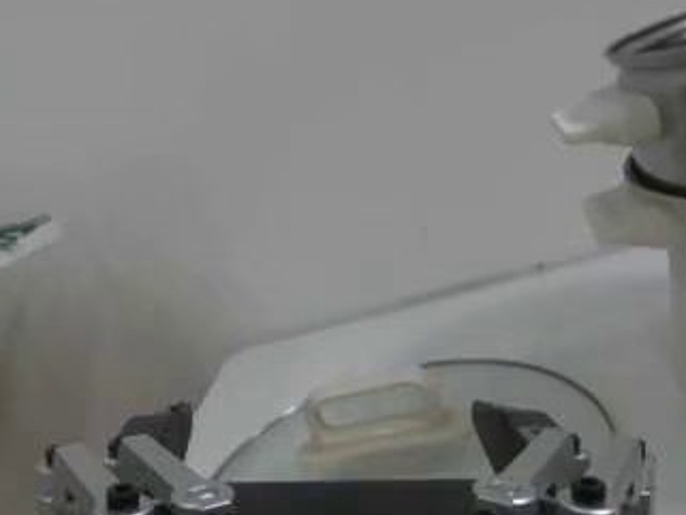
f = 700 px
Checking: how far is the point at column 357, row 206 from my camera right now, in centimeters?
Depth: 73 centimeters.
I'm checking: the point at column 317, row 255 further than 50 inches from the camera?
No
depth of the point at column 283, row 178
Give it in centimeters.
That's 73 centimeters.
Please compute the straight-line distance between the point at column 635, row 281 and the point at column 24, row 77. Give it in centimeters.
Somewhere around 64 centimeters.
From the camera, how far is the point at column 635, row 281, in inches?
Looks like 25 inches.
